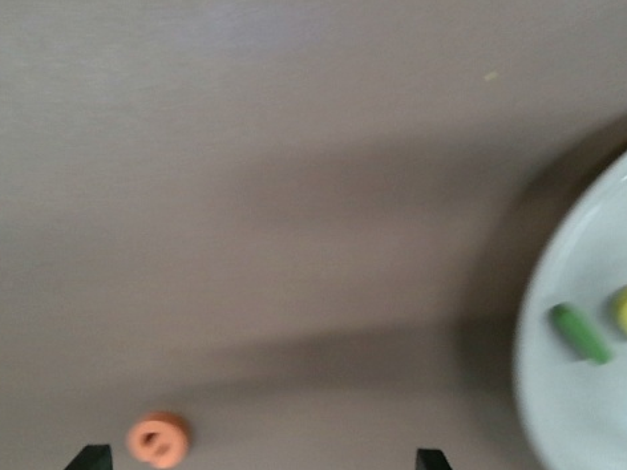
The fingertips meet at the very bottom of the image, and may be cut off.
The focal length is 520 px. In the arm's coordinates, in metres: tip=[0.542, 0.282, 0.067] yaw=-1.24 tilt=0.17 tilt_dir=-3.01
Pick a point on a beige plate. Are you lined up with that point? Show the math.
Beige plate: pixel (619, 402)
Where the gripper would land: (282, 358)
Gap right in the picture ≈ 0.153 m
Gap up in the picture ≈ -0.019 m
Picture right, in the arm's axes = (cos(yaw), sin(yaw)) = (cos(-1.24), sin(-1.24)) = (0.325, -0.946)
Picture up, in the arm's axes = (-sin(yaw), cos(yaw)) = (0.946, 0.325)
Move = gap right * picture right + gap up * picture up = 0.153 * (0.325, -0.946) + (-0.019) * (0.946, 0.325) = (0.032, -0.151) m
Target = tip + move = (0.542, 0.282) + (0.032, -0.151) = (0.574, 0.131) m
Length of the move = sqrt(0.032^2 + (-0.151)^2) = 0.154 m
Lined up (within 0.02 m)? 0.154 >= 0.02, so no
